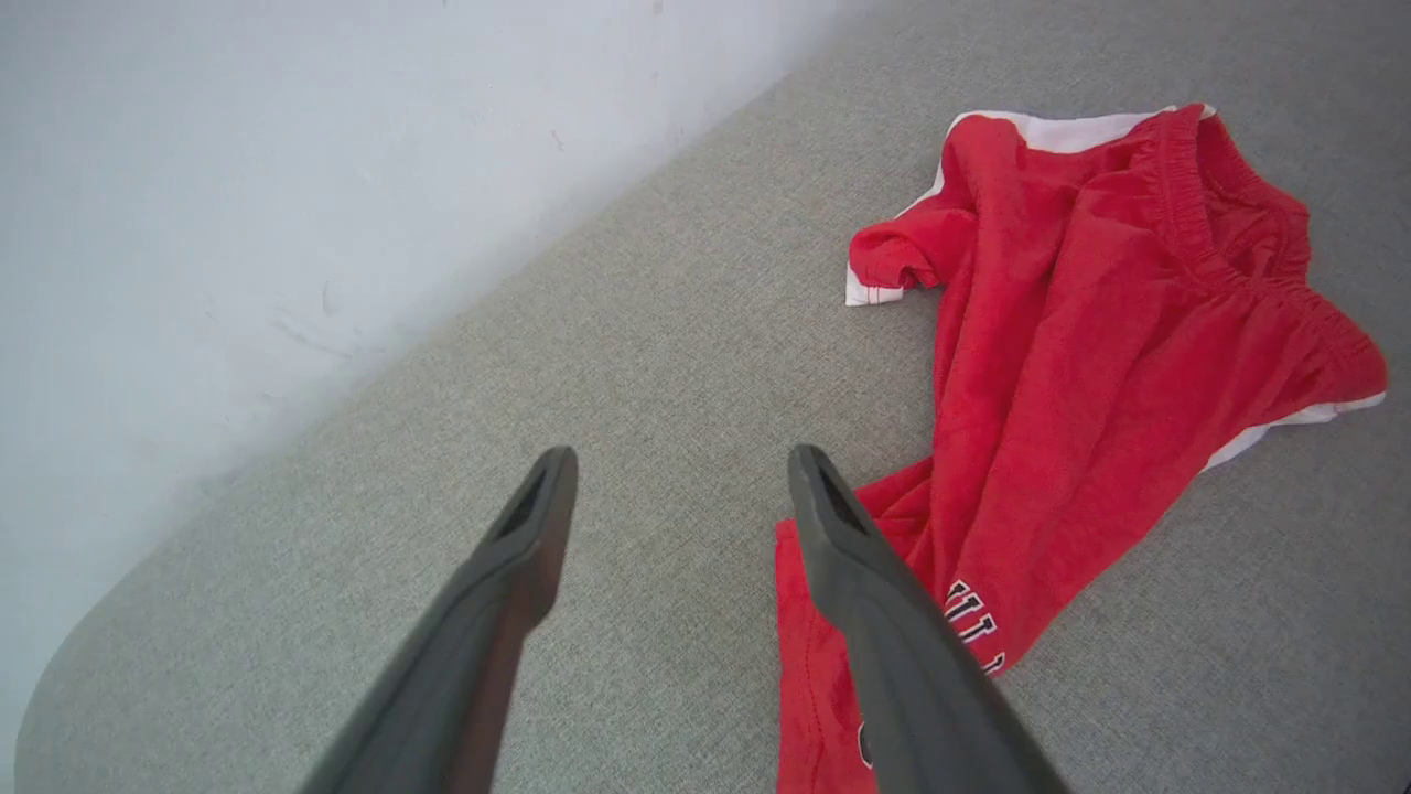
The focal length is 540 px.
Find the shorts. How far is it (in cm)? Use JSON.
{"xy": [1103, 330], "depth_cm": 22.2}
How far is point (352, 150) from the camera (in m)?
0.356
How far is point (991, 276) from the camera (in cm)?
23.9
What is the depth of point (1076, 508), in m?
0.206
